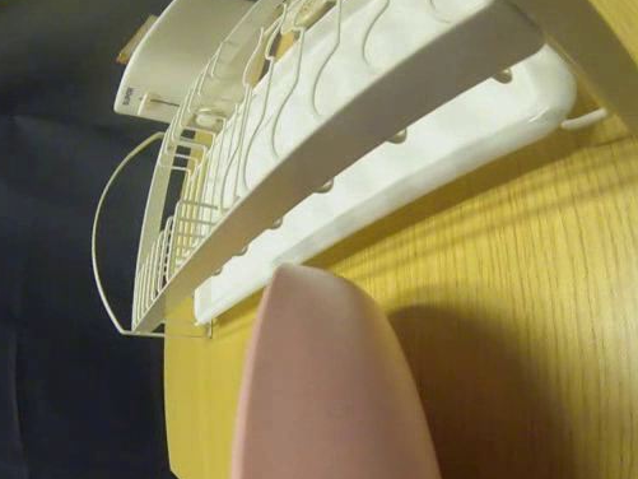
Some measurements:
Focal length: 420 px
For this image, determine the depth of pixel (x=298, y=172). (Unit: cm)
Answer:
~11.3 centimeters
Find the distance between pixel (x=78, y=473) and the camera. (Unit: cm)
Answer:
~73.0 centimeters
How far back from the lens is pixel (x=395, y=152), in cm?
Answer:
~20.2 centimeters
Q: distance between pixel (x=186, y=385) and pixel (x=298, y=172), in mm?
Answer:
~438 millimeters
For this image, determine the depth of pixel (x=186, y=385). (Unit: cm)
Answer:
~46.0 centimeters
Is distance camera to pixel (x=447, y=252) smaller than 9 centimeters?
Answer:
no
